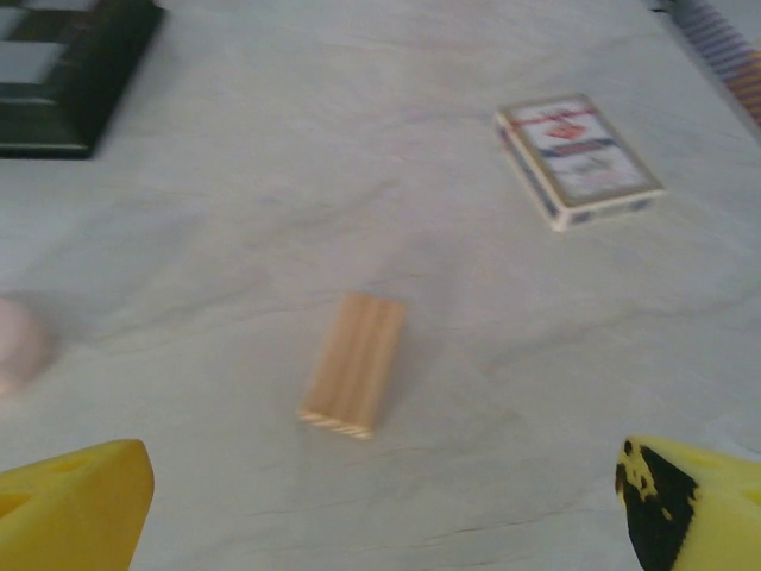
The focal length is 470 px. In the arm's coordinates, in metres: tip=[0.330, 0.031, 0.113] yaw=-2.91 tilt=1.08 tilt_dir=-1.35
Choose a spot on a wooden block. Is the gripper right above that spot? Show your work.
Wooden block: at (353, 364)
Spot straight below the gripper: (376, 537)
Offset right in the image: about -0.010 m
Offset up in the image: about 0.064 m
Image right, in the arm's axes = (cos(yaw), sin(yaw)) = (cos(-2.91), sin(-2.91)) = (-0.973, -0.230)
Image up, in the arm's axes = (-sin(yaw), cos(yaw)) = (0.230, -0.973)
Move = offset right * image right + offset up * image up = -0.010 * (-0.973, -0.230) + 0.064 * (0.230, -0.973) = (0.024, -0.060) m
New position = tip + move = (0.330, 0.031) + (0.024, -0.060) = (0.354, -0.029) m
Distance to move = sqrt(0.024^2 + (-0.060)^2) = 0.065 m
Lined up (within 0.02 m)? 0.065 >= 0.02, so no
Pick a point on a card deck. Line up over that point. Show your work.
Card deck: at (578, 157)
Spot straight below the gripper: (376, 537)
Offset right in the image: about 0.117 m
Offset up in the image: about 0.189 m
Image right, in the arm's axes = (cos(yaw), sin(yaw)) = (cos(-2.91), sin(-2.91)) = (-0.973, -0.230)
Image up, in the arm's axes = (-sin(yaw), cos(yaw)) = (0.230, -0.973)
Move = offset right * image right + offset up * image up = 0.117 * (-0.973, -0.230) + 0.189 * (0.230, -0.973) = (-0.070, -0.211) m
New position = tip + move = (0.330, 0.031) + (-0.070, -0.211) = (0.260, -0.180) m
Distance to move = sqrt((-0.070)^2 + (-0.211)^2) = 0.222 m
Lined up already (within 0.02 m)? 0.222 >= 0.02, so no
